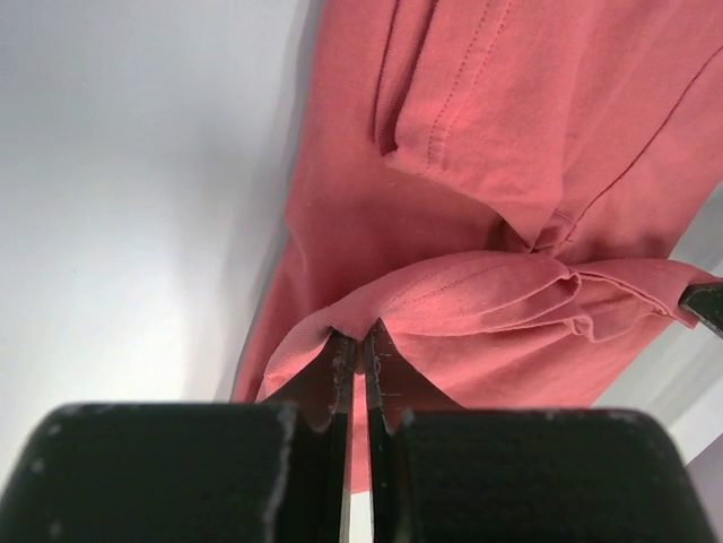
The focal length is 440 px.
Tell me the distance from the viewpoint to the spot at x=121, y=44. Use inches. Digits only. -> 4.7
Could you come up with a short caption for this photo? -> A gripper pinches a fold of soft cloth on a pale surface.
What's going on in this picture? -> Dark gripper jaws hold a bunched-up fold of a coral-red garment lying on a white surface, while the tip of another dark object touches the cloth at the right edge.
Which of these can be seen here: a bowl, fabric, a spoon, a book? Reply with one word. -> Fabric
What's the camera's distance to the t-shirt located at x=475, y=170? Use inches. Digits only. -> 6.5
